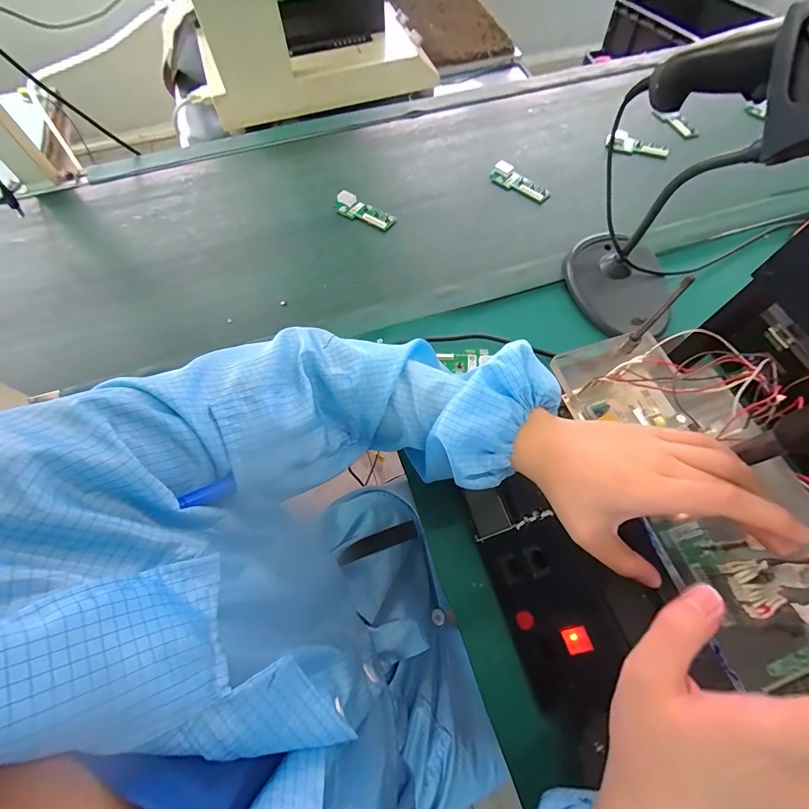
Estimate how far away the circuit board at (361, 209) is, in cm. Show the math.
Edge pixels: (336, 196), (391, 227)
Real size ~ 9.6 cm
Apparent size = sqrt((391 - 336)**2 + (227 - 196)**2) = 63 px
Focal length ~ 390 px
Depth = focal length * real size / apparent size = 390 * 9.6 / 63 = 59.4 cm
